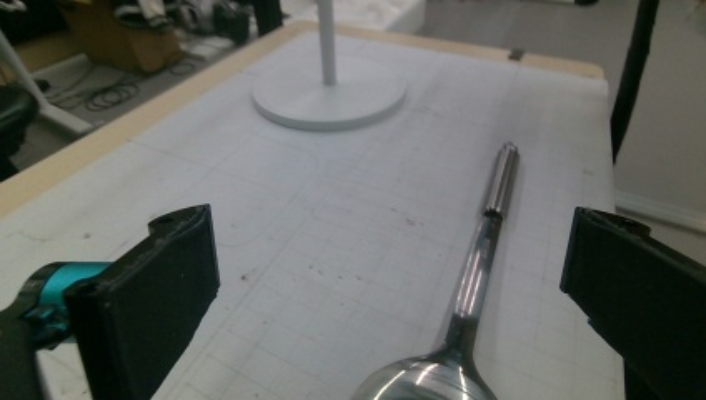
Input: How much deeper does the spot at pixel [187, 55] sit in the image than the spot at pixel [417, 219]? Use inches. Round it. Say it as you would aloud.
Output: Seventy-two inches.
Input: Measure how far the spot at pixel [417, 219] and the spot at pixel [447, 342] are from each other. Use inches. Round it. Say it as you would aloud.
Output: Five inches.
Input: How far from the camera would you say the spot at pixel [626, 325] is? Use inches. Round it. Say it as you would aloud.
Output: Three inches.
Input: Has the spot at pixel [531, 217] got more than 6 inches of space between it and the camera?
Output: Yes.
Input: I want to know how far the spot at pixel [467, 210] is from the camera. Use inches. Round it. Say it as you would aloud.
Output: Thirteen inches.
